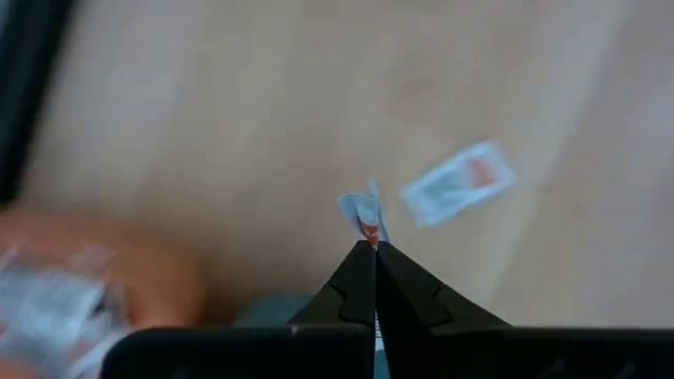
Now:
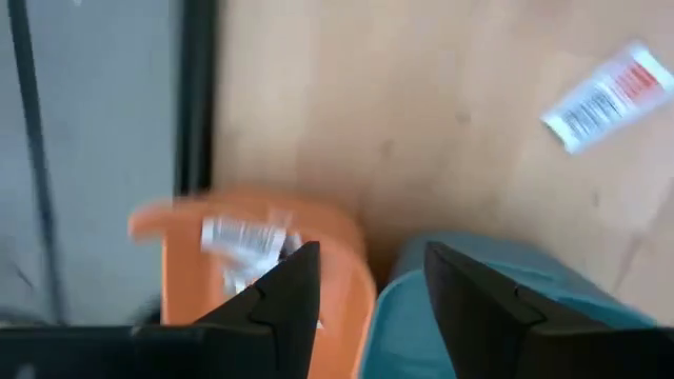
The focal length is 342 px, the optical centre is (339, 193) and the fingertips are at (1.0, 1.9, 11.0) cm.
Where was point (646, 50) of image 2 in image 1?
[493, 148]
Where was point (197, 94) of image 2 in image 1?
[14, 90]
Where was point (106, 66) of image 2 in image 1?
out of view
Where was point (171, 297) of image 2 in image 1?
out of view
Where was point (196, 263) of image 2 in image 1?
out of view
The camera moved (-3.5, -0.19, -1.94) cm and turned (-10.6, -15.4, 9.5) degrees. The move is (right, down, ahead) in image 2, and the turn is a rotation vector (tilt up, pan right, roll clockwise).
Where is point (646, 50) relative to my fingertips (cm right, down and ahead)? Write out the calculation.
Same point in image 1: (493, 148)
Lens distortion: small, but the point shifts too little to triangulate reliably
Depth ≈ 18.8 cm
Right of the camera ≈ 17.1 cm
Down from the camera ≈ -8.0 cm
Offset = (right, down, depth) - fingertips = (17.1, -8.0, 18.8) - (1.0, 1.9, 11.0) = (16.1, -9.9, 7.8) cm
Would the fingertips close on that exact spot? no
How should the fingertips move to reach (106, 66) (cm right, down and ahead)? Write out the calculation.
Same point in image 1: out of view, so can't triangulate
Depth ≈ 24.2 cm
Right of the camera ≈ -16.7 cm
Down from the camera ≈ -9.1 cm
Offset = (right, down, depth) - fingertips = (-16.7, -9.1, 24.2) - (1.0, 1.9, 11.0) = (-17.7, -11.0, 13.2) cm
Would the fingertips close on that exact spot? no
